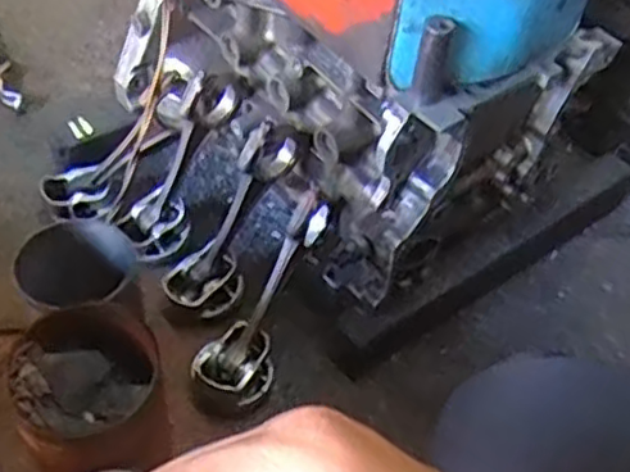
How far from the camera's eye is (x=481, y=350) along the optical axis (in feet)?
2.670

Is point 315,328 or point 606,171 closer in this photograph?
point 315,328

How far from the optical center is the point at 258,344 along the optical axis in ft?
2.503

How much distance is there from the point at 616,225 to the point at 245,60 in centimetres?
45.5

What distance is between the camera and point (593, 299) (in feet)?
2.833

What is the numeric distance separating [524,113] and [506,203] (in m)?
0.142

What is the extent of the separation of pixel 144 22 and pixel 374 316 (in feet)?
1.214

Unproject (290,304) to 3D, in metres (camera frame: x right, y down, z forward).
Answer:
(-0.024, 0.067, 0.802)

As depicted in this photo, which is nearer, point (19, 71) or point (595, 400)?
point (595, 400)

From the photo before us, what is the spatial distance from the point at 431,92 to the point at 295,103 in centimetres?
19.5

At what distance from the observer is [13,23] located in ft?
3.626

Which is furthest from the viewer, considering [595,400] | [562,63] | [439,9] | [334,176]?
[334,176]

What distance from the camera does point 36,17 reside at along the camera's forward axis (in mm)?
1115

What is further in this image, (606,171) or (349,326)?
(606,171)

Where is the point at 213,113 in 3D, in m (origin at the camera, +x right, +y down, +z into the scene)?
(-0.100, -0.121, 0.808)

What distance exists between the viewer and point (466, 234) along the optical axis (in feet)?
2.684

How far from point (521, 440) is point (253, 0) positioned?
1.718 ft

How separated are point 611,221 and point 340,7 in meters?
0.468

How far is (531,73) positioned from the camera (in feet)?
2.157

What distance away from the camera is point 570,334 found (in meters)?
0.835

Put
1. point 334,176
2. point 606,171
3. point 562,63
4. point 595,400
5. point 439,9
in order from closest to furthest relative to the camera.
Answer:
1. point 595,400
2. point 439,9
3. point 562,63
4. point 334,176
5. point 606,171

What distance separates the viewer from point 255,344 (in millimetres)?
762

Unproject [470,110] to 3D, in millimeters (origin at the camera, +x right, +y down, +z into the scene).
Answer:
(120, -97, 636)
